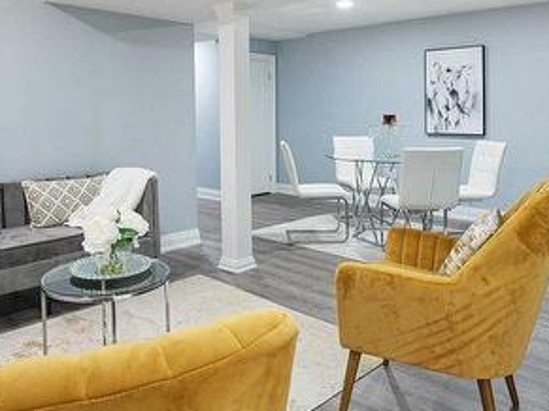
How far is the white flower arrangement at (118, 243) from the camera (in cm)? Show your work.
Edge pixels: (88, 254), (141, 214)
Real size ≈ 29.5 cm
Size in the image = sqrt((141 - 88)^2 + (254 - 214)^2) = 66 px
Focal length ≈ 570 px
Distance from the camera = focal length * real size / size in the image = 570 * 29.5 / 66 = 254.8 cm
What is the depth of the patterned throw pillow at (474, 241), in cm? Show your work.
Edge pixels: (500, 210), (439, 272)
Real size ≈ 30.8 cm
Size in the image = sqrt((500 - 439)^2 + (272 - 210)^2) = 87 px
Distance from the camera = focal length * real size / size in the image = 570 * 30.8 / 87 = 201.8 cm
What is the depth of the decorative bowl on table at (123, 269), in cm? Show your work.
Edge pixels: (70, 269), (152, 264)
Real size ≈ 37.8 cm
Size in the image = sqrt((152 - 70)^2 + (269 - 264)^2) = 82 px
Distance from the camera = focal length * real size / size in the image = 570 * 37.8 / 82 = 262.8 cm
